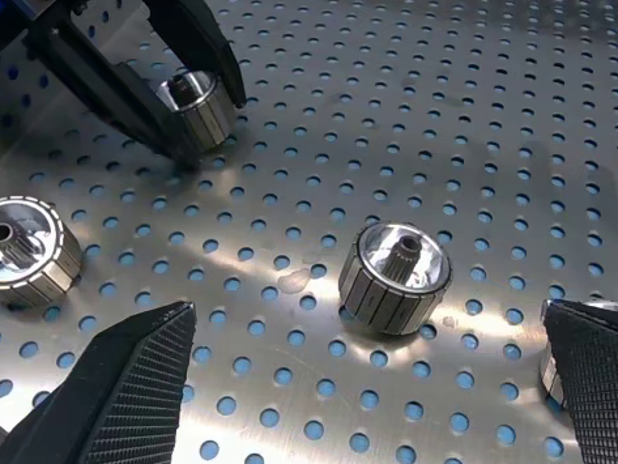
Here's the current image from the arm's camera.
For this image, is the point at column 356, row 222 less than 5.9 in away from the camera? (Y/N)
N.
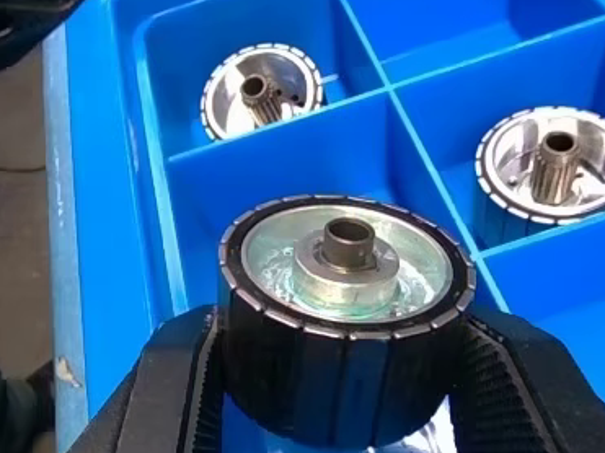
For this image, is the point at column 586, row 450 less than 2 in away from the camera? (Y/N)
N.
